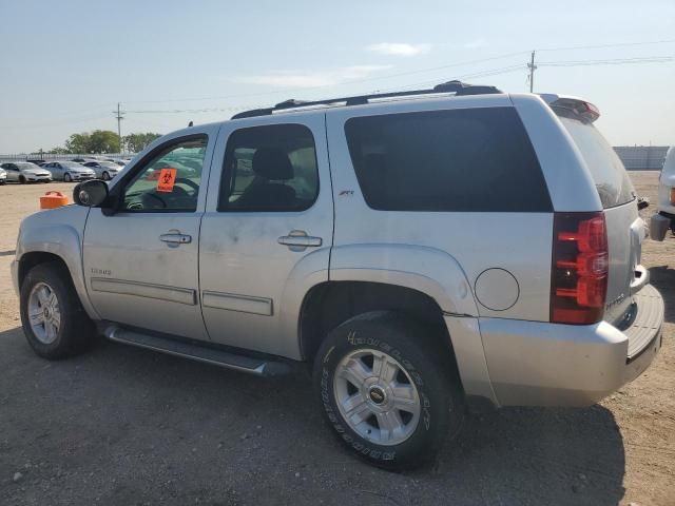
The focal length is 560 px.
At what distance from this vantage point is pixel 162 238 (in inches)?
147

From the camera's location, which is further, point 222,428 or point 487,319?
point 222,428

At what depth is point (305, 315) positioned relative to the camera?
323 centimetres

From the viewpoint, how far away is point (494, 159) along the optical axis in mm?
2670

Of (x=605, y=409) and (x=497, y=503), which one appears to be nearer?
(x=497, y=503)

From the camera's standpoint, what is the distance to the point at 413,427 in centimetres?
287

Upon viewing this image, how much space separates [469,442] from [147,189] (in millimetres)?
2826

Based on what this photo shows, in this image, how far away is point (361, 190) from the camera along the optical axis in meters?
2.99

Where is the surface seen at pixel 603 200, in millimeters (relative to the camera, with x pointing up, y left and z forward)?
(251, -1278, 2666)

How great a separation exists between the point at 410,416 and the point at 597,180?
5.04 feet

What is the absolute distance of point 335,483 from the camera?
9.45ft

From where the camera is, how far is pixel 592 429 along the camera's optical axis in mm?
3354

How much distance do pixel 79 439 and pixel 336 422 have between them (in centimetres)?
160

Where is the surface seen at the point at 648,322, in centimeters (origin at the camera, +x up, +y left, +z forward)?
(-37, -168, 301)

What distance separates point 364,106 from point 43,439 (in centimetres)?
277

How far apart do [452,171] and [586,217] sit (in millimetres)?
667

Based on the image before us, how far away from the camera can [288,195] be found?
10.9ft

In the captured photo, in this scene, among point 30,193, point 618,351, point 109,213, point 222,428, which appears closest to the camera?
point 618,351

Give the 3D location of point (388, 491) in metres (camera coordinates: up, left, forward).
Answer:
(-1.20, -0.26, 2.80)

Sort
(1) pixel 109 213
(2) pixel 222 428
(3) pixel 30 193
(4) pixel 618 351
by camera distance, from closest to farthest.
(4) pixel 618 351
(2) pixel 222 428
(1) pixel 109 213
(3) pixel 30 193

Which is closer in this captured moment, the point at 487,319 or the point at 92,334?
the point at 487,319

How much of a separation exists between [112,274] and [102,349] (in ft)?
3.82

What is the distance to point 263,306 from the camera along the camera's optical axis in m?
3.32
